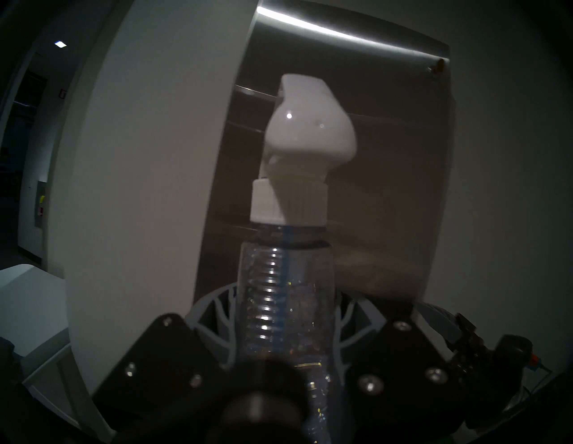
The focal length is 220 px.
- Is pixel (400, 229) nearer to the point the photo was taken from than the cleaner bottle at (283, 297)? Reply YES or NO.
- NO
- Does the camera see pixel (345, 30) at a greater distance than pixel (128, 403)? Reply YES or NO.
- YES
- What's the camera's distance to pixel (407, 270)?
- 11.1 inches
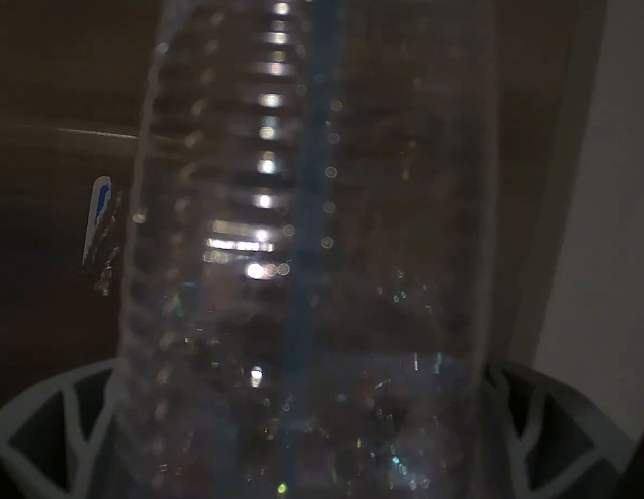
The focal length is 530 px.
- Does the camera see pixel (571, 89) at a greater distance than pixel (20, 211)? Reply YES or NO.
- YES
- What's the camera's distance to pixel (136, 54)?
- 9.1 inches
